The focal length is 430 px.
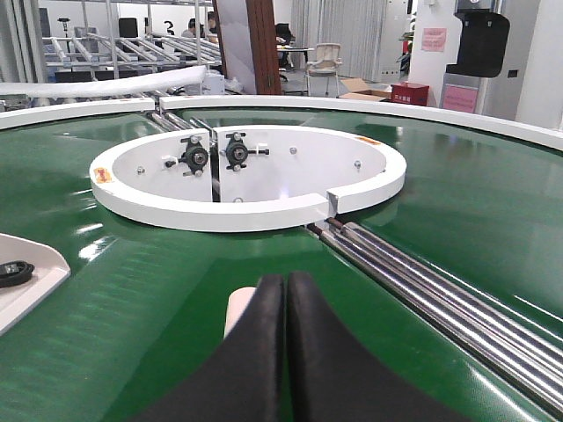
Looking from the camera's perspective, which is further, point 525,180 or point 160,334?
point 525,180

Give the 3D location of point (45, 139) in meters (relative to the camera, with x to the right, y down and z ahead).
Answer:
(-0.633, -0.153, 1.175)

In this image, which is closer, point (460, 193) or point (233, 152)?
point (460, 193)

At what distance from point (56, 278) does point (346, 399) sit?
0.557 m

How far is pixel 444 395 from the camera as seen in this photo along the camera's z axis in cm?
38.5

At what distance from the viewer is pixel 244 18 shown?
2092 mm

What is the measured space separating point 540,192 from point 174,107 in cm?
122.9

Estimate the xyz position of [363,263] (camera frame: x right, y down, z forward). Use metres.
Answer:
(0.113, 0.092, 0.595)

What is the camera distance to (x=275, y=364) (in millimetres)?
73

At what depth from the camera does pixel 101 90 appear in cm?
185.1

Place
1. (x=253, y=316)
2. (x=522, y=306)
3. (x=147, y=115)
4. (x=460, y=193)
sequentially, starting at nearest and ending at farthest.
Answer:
(x=253, y=316)
(x=522, y=306)
(x=460, y=193)
(x=147, y=115)

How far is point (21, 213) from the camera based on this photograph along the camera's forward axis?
726 mm

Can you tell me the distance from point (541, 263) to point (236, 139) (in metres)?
0.781

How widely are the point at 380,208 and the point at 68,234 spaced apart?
1.684 ft

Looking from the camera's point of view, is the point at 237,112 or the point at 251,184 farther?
the point at 237,112

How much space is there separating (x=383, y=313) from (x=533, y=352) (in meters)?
0.150

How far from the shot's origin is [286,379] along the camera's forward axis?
10.7 centimetres

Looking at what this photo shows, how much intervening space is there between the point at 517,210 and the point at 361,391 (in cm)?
82.8

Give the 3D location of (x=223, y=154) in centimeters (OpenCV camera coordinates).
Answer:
(-15.8, -11.4, 117.4)

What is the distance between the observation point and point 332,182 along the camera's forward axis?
114.4 centimetres

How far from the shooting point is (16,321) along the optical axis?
1.526 feet

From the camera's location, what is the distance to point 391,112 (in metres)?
1.633

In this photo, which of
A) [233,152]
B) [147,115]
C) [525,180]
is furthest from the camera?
[147,115]
